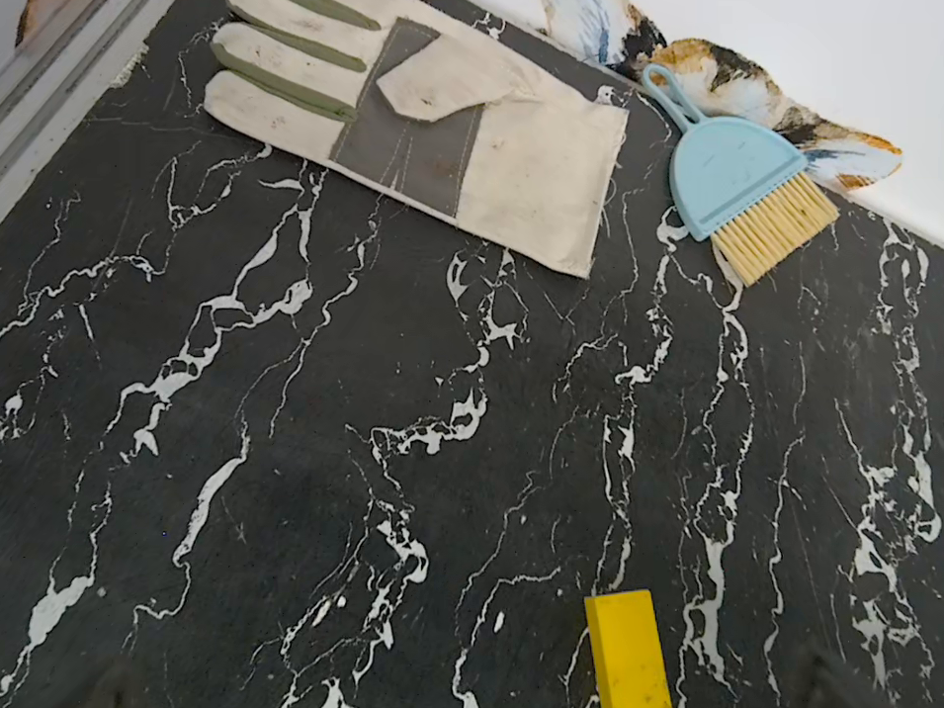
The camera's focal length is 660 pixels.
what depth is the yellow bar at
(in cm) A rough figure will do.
The depth is 30 centimetres.

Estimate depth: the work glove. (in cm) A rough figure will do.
40 centimetres from the camera.

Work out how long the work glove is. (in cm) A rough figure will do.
That's around 24 centimetres.

